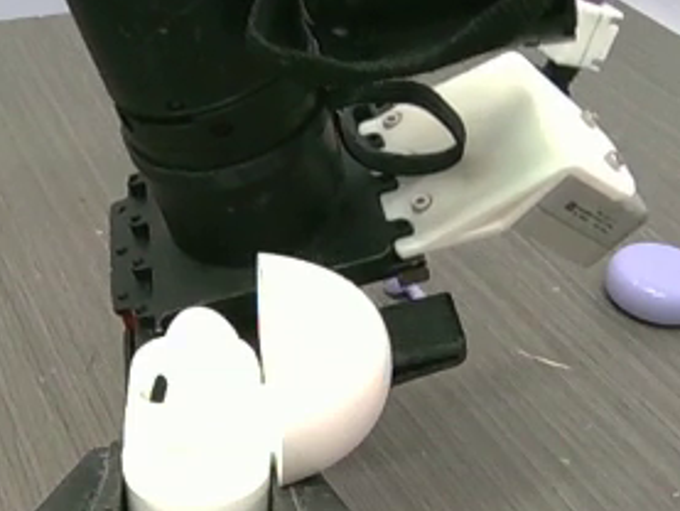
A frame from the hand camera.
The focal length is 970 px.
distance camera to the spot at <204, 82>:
0.234 metres.
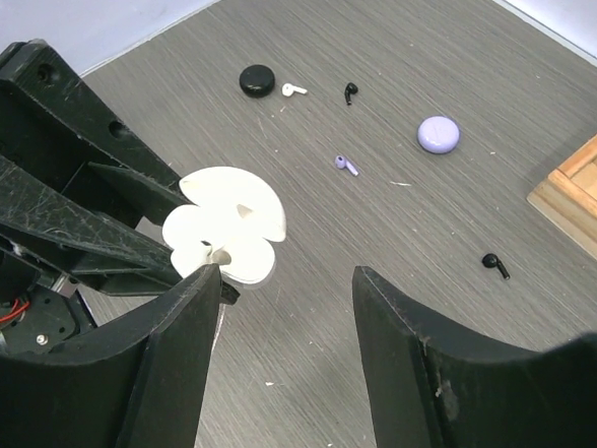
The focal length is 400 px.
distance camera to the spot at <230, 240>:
0.160 metres.
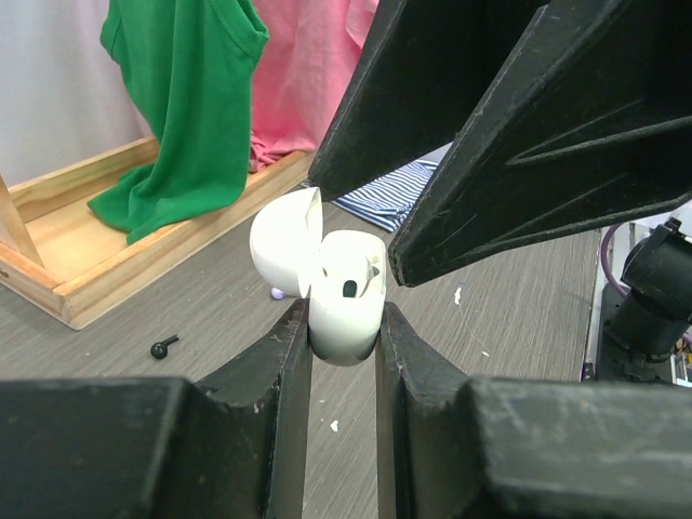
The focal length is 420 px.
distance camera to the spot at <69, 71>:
0.583 metres.
